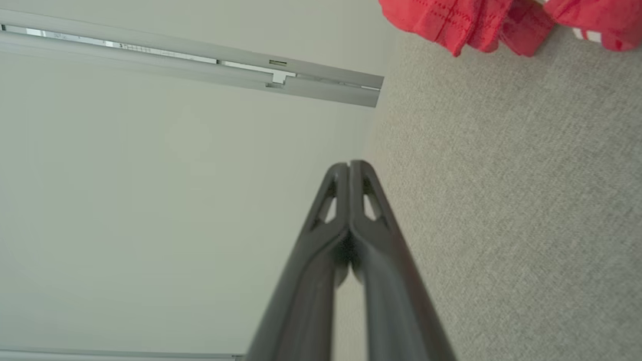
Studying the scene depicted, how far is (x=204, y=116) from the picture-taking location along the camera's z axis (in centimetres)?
80.7

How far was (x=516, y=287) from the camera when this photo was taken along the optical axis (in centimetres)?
18.9

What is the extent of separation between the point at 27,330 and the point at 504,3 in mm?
1491

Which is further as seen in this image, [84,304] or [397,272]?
[84,304]

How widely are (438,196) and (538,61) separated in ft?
0.375

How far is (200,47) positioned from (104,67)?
190 mm

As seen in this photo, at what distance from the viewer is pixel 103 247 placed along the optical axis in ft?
3.310

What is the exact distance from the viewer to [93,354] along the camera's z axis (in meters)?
1.250

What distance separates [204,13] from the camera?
0.690 metres

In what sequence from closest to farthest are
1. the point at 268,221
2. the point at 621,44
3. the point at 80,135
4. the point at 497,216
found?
the point at 621,44 → the point at 497,216 → the point at 80,135 → the point at 268,221

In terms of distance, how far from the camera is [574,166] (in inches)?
6.29

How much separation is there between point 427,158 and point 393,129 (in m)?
0.091

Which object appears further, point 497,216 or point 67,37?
point 67,37

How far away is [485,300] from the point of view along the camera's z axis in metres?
0.211

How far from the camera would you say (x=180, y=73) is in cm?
75.1

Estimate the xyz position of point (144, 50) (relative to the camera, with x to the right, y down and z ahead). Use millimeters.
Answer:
(-340, -250, 721)

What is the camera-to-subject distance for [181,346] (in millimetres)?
1284

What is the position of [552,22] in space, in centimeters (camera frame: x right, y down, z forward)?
(11.2, -7.6, 16.9)

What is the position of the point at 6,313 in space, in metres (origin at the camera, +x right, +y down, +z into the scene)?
(-0.914, 0.385, 1.143)

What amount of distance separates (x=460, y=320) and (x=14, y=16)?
85.9 cm

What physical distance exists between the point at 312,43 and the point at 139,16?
32.8 centimetres

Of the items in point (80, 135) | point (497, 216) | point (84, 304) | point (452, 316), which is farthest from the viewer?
point (84, 304)

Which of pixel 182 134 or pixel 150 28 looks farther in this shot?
pixel 182 134
